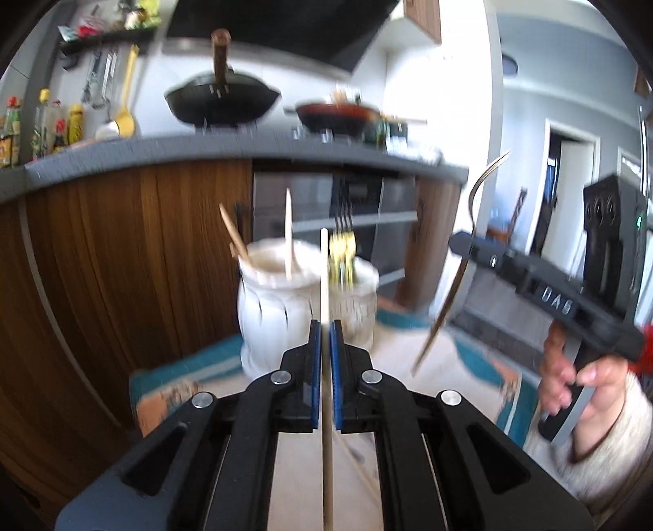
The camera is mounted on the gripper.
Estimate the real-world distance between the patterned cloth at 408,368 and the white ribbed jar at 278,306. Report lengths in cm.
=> 21cm
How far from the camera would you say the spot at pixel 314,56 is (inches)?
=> 33in
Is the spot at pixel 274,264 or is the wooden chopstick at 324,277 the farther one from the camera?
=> the spot at pixel 274,264
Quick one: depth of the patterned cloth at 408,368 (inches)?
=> 12in
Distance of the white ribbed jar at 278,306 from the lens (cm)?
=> 21cm
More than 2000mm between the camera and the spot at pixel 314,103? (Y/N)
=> N
